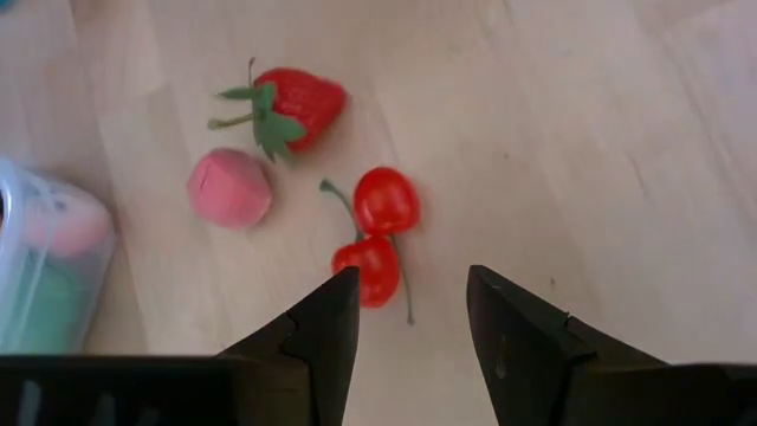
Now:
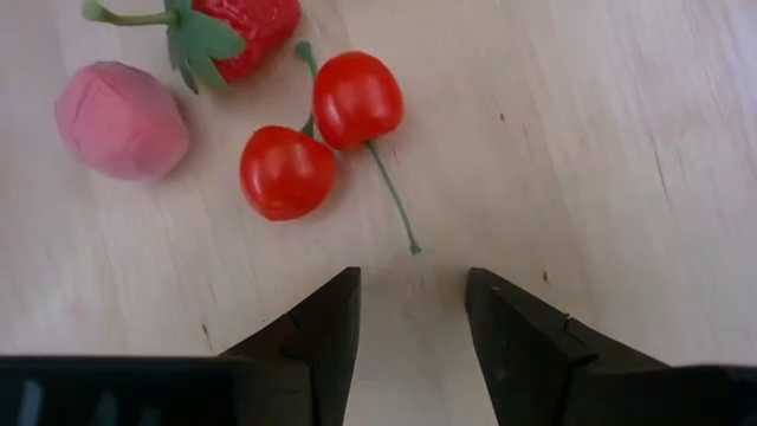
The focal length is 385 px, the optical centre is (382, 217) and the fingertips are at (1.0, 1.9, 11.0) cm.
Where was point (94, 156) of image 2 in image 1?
[211, 215]
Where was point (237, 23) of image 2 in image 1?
[300, 116]
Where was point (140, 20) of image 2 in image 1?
[238, 120]
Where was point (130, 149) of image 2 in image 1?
[234, 209]
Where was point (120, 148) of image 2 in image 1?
[227, 208]
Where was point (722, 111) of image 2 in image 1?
[694, 135]
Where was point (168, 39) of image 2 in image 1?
[254, 127]
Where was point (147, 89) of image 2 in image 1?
[243, 164]
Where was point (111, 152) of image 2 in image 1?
[222, 211]
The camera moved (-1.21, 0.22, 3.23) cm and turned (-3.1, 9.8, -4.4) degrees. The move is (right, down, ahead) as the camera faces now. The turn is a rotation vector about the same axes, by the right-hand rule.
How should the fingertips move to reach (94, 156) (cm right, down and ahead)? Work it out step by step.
Same point in image 1: (211, 215)
Lens distortion: small, but the point shifts too little to triangulate reliably
Depth by eye ≈ 10.0 cm
Right of the camera ≈ -7.6 cm
Down from the camera ≈ -1.6 cm
From the fingertips = (right, down, depth) − fingertips = (-7.6, -1.6, 10.0) − (1.0, 1.9, 11.0) = (-8.6, -3.5, -1.0) cm
Would the fingertips close on that exact spot? no
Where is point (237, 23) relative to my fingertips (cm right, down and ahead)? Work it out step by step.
Same point in image 1: (300, 116)
Lens distortion: small
With the camera's turn undone = (300, 116) rotated by (3.1, -9.8, 4.4) degrees = (235, 78)
Parallax in y = 78 − 23 = 55 px
Pixels from centre = 78 − 217 = -139 px
Depth = (focal length × move down − pixels from centre × move ahead) ÷ parallax = (385 × 0.22 − (-139) × 3.23) ÷ 55 = (84.7 − (-448.97)) ÷ 55 = 533.67 ÷ 55 = 9.7 cm
Right of the camera = (x − centre x) × depth ÷ focal length = (237 − 382) × 9.7 ÷ 385 = -3.7 cm
Down from the camera = (y − centre y) × depth ÷ focal length = (23 − 217) × 9.7 ÷ 385 = -4.9 cm
From the fingertips = (right, down, depth) − fingertips = (-3.7, -4.9, 9.7) − (1.0, 1.9, 11.0) = (-4.7, -6.8, -1.3) cm
Would the fingertips close on that exact spot? no
